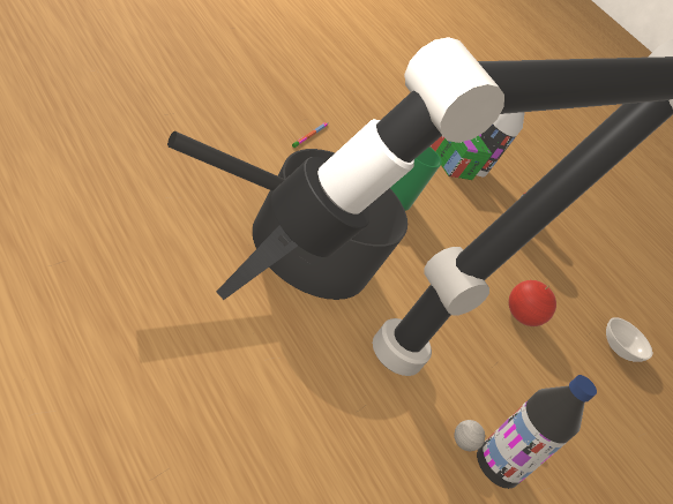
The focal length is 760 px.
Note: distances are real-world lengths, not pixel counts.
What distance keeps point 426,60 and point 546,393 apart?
482 mm

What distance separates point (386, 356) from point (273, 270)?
0.653 ft

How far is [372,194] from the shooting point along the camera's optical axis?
0.685 metres

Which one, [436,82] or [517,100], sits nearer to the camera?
[436,82]

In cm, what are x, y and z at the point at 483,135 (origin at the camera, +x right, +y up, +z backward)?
(30.2, 24.0, -157.1)

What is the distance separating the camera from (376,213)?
46.40 inches

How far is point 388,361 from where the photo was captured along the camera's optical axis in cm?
103.4

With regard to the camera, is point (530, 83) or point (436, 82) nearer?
point (436, 82)

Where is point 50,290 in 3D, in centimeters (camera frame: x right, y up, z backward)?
(-32.4, -4.3, -86.8)

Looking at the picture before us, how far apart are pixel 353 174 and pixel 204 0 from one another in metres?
1.059

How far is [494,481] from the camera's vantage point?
0.983 m

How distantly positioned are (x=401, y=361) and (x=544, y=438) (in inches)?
8.23

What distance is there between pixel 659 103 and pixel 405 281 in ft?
1.619

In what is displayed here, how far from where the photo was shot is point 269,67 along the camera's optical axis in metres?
1.510

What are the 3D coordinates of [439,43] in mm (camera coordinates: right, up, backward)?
(86, 175, -638)

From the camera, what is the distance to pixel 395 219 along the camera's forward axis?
114.4 cm

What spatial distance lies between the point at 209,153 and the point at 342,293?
27.8 cm

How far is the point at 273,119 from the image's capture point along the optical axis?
1373 mm

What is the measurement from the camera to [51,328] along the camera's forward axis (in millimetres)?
833

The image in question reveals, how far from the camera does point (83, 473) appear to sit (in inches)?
28.86
